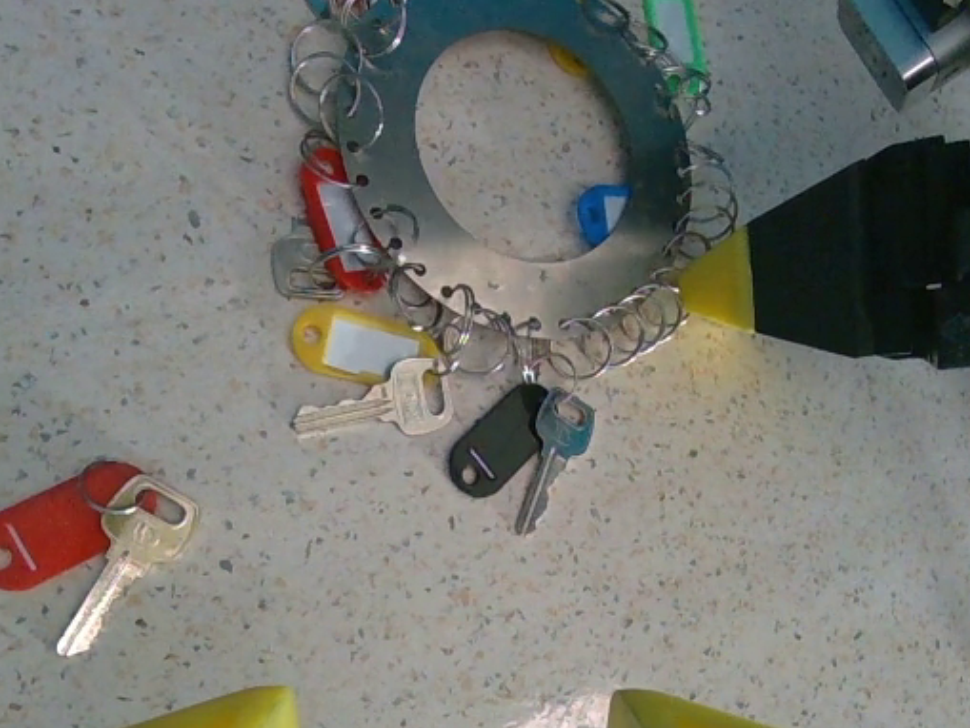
A curtain drawn across the picture starting from the right side would cover which first, the black-tagged key at (500, 444) or the yellow-tagged key at (342, 343)?
the black-tagged key

If the image were spun a whole turn in its own plane, would the red-tagged key at (46, 534) lie to the left or right of the yellow-tagged key at (342, 343)?
left

Someone behind the camera is looking at the black-tagged key at (500, 444). Which way should they turn their head to see the red-tagged key at (46, 534), left or right?
left

